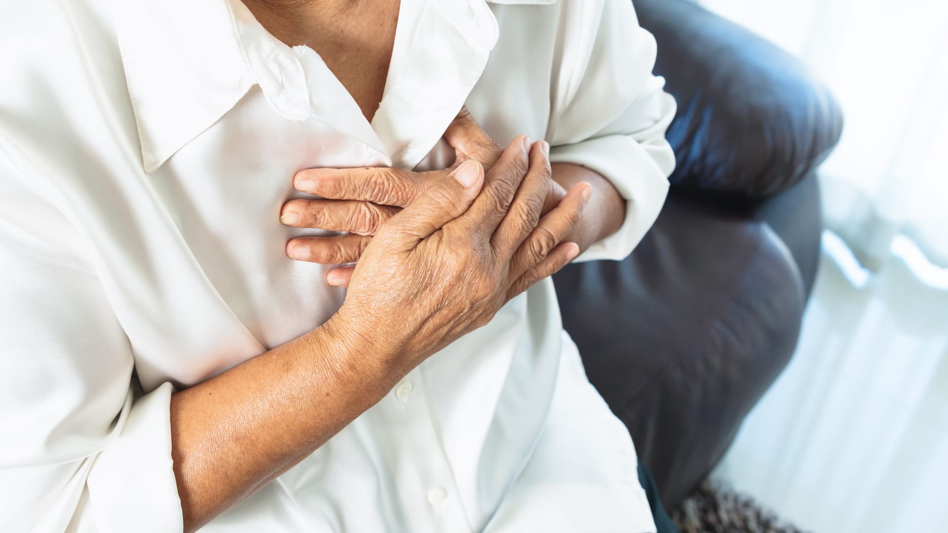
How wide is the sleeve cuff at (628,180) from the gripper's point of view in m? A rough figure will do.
0.11 m.
